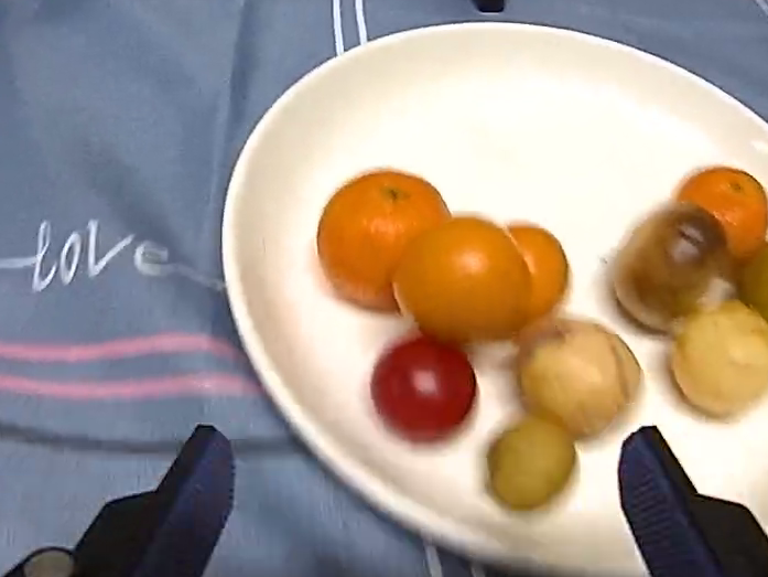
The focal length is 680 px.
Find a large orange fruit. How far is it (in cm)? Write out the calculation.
Location: (377, 212)
Edge pixels: (339, 295), (408, 174)
Apparent span = √((408 - 339)² + (295 - 174)²) = 139 px
Real span ≈ 4.6 cm
Distance = focal length · real span / apparent span = 680 · 4.6 / 139 = 22.5 cm
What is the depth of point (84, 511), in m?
0.176
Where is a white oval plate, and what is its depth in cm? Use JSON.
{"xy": [566, 132], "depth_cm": 30.4}
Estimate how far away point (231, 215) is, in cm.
21.5
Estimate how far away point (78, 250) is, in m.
0.226
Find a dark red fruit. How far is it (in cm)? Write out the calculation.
Location: (425, 386)
Edge pixels: (373, 373), (472, 406)
Apparent span = √((472 - 373)² + (406 - 373)²) = 104 px
Real span ≈ 3.0 cm
Distance = focal length · real span / apparent span = 680 · 3.0 / 104 = 19.6 cm
